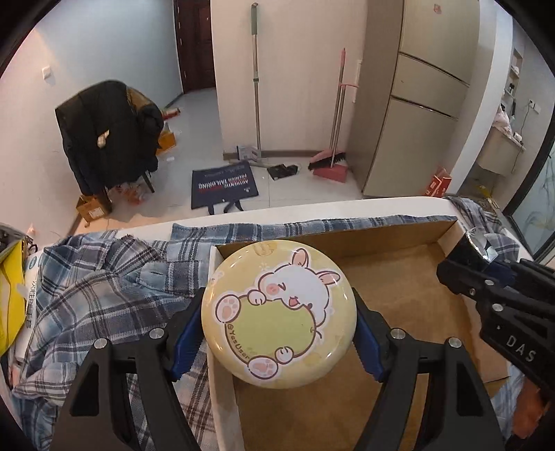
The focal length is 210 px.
Please give distance of the spot at (x=235, y=195) from the spot at (x=282, y=303). Measure in centimeters. Return JSON.
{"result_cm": 128.8}
how far is it the spot at (x=102, y=224) to the round yellow tin at (x=278, y=309)
Measure in centimeters. Return JSON.
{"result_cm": 166.3}
Estimate how far from the lens the spot at (x=282, y=303) is. Measure in centimeters. Return JSON.
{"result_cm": 8.3}
From where this photo was taken, how far away is the round yellow tin at (x=278, y=309) in centimeters? Return JSON.
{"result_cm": 8.2}
